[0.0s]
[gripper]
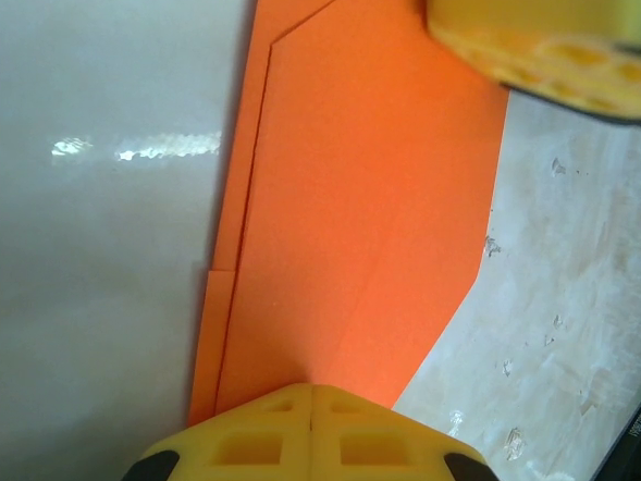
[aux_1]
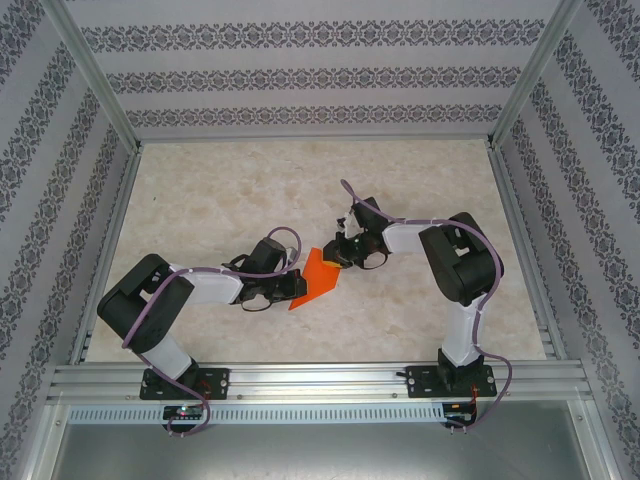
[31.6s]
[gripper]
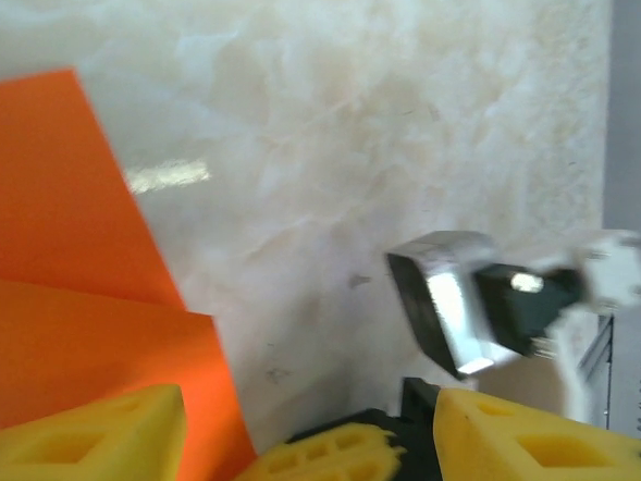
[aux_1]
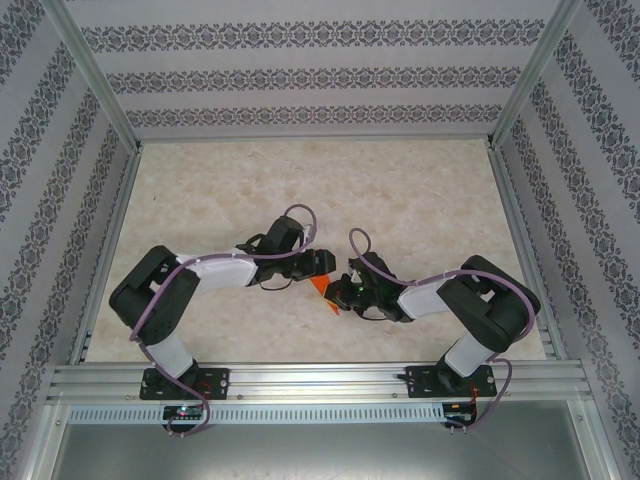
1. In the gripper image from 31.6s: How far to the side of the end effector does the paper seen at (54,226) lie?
59 millimeters left
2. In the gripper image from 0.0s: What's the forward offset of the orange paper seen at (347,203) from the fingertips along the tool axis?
roughly 18 millimeters
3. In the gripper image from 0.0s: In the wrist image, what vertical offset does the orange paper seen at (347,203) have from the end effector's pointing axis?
41 millimeters up
